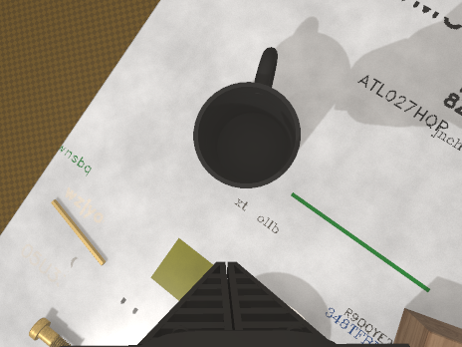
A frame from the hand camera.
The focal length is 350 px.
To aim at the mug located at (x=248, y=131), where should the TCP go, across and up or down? Right: 29 millimetres, up: 14 millimetres
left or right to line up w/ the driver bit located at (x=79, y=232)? Left
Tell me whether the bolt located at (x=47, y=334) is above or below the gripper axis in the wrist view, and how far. Down: 160 millimetres
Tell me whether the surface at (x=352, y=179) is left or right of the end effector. Right
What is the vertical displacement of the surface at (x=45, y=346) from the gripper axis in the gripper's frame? Down: 182 millimetres
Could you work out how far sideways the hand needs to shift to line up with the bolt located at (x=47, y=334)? Left: 152 millimetres
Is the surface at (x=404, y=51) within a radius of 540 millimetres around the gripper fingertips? Yep
